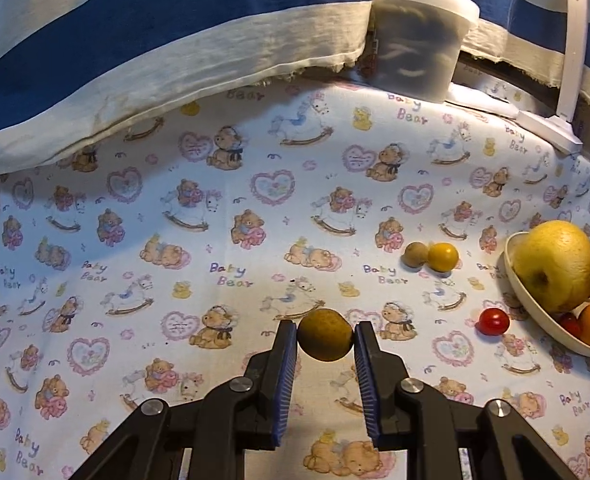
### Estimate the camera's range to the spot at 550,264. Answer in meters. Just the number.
0.175

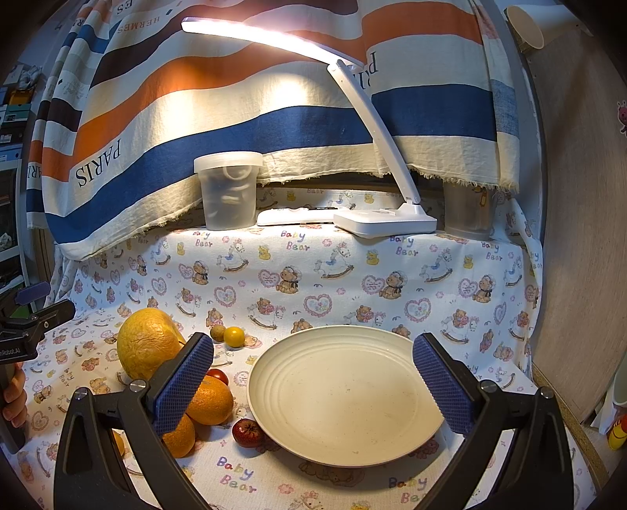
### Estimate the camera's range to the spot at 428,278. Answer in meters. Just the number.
0.279

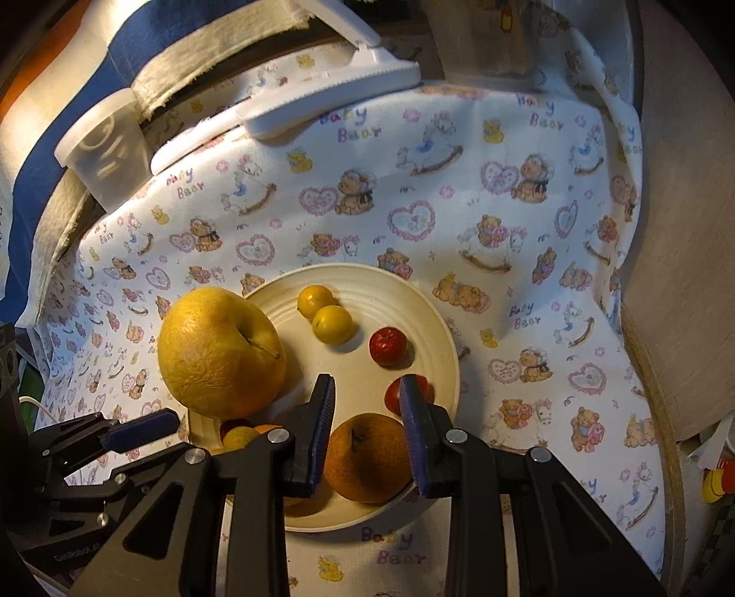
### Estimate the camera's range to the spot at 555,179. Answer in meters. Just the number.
0.155

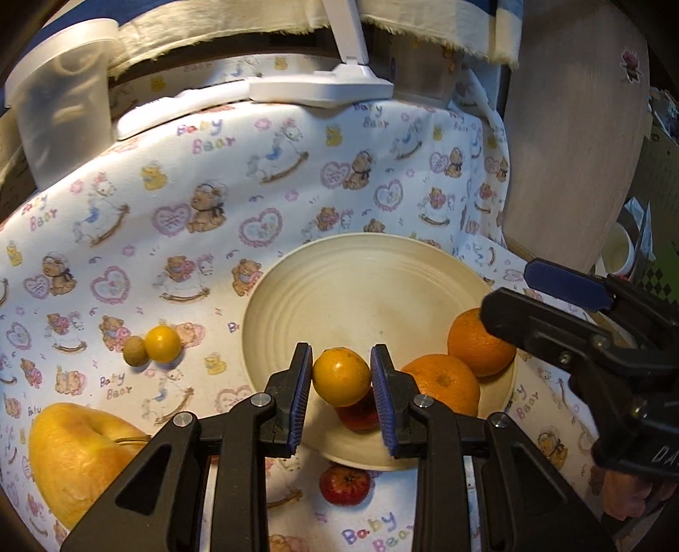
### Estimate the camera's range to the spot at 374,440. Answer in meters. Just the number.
0.127

